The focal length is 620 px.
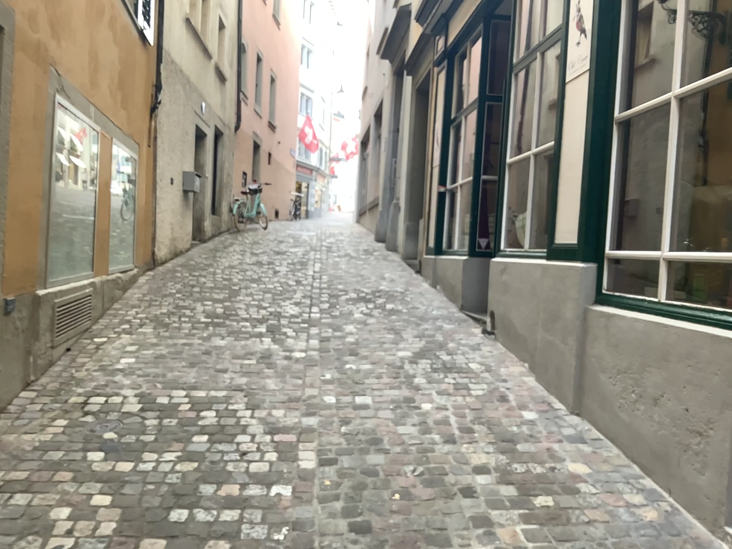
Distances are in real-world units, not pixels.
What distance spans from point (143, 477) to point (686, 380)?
2.30 m

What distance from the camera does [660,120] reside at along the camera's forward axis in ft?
10.5

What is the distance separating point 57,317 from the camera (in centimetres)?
416

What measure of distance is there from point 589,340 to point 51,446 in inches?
109

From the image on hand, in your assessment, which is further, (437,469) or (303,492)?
(437,469)

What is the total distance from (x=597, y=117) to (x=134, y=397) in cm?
305

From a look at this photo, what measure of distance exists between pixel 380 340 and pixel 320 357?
0.67 metres

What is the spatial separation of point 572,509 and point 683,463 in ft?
1.64

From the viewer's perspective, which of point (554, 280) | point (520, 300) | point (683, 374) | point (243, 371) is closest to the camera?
point (683, 374)

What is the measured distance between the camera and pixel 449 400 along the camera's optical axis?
143 inches

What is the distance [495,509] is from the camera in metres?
2.45

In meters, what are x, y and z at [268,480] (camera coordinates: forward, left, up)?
(2.63, 0.39, -0.88)

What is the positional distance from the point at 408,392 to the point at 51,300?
2371mm

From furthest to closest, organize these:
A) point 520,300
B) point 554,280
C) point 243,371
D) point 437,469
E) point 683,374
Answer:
point 520,300 → point 243,371 → point 554,280 → point 437,469 → point 683,374

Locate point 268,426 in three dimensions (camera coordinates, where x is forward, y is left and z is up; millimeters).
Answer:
(3201, 475, -786)

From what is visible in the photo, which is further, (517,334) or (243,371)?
(517,334)

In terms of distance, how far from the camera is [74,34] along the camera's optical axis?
4223mm

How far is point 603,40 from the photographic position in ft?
11.1

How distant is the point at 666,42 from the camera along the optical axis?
3129mm

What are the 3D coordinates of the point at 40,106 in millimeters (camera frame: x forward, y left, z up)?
(3566, 1854, 979)

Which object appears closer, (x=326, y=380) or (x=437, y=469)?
(x=437, y=469)

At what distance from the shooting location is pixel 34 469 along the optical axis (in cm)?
266

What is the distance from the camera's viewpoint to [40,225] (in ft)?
12.1
